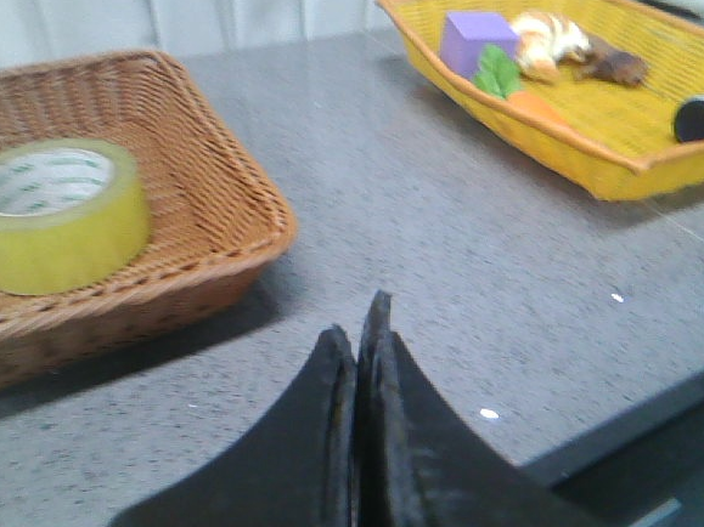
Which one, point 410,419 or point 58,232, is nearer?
point 410,419

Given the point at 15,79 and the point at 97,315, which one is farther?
the point at 15,79

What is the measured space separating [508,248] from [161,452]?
10.56 inches

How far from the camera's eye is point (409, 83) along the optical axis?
2.228 ft

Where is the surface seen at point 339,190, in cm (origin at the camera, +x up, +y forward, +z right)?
(6.2, 49.9, -1.0)

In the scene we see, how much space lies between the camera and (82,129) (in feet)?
1.797

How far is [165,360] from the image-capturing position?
35.2 cm

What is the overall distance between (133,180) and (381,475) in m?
0.345

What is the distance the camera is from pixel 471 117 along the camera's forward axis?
608 mm

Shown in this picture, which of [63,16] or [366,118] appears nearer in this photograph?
[366,118]

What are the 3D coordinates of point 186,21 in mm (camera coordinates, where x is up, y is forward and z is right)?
(290, 710, -197)

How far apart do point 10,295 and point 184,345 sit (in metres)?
0.116

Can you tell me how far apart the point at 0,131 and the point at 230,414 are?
0.367 m

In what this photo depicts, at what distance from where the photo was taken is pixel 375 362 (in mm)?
103

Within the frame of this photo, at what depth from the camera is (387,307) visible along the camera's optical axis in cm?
12.4

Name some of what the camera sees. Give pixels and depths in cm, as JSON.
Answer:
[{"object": "brown basket", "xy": [225, 233], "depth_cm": 40.5}]

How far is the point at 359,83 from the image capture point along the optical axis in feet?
2.230

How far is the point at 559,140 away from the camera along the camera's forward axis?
1.450 ft
